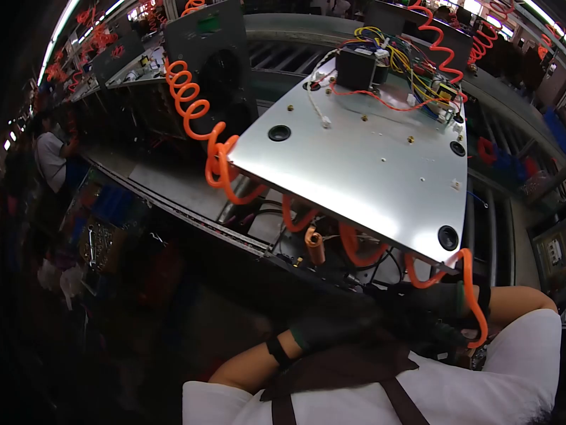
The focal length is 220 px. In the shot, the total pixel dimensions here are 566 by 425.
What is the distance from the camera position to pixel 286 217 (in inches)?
9.21

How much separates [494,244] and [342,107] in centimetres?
88.3

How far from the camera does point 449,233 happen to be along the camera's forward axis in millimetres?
188

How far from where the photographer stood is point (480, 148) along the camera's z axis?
69.2 cm

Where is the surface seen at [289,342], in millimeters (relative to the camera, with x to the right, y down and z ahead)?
(5, 226, 332)

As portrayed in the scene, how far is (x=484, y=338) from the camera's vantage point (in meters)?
0.131

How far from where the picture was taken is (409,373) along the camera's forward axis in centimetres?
17.7

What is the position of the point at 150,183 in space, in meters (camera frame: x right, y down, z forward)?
(-0.569, -0.118, 0.796)

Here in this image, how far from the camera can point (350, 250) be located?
22.0cm

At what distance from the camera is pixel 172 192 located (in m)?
0.788

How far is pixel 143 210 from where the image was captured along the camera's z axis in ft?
2.433

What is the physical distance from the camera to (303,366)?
0.261 m

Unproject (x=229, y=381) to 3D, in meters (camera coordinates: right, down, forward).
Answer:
(-0.104, 0.282, 0.278)
